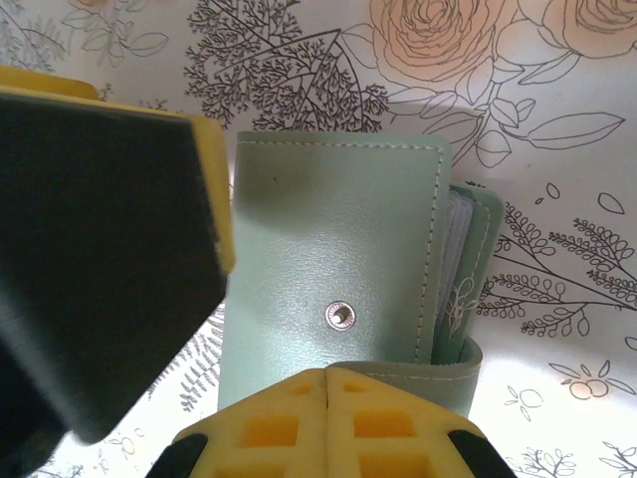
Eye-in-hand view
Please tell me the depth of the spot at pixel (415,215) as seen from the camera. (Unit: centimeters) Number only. 9.4
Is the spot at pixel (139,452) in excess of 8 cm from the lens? Yes
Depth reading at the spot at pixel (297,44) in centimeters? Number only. 12.6
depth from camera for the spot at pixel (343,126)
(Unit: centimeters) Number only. 12.3
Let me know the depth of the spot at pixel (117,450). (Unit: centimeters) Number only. 19.8
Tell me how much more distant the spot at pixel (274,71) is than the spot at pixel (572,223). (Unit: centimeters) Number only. 3.0
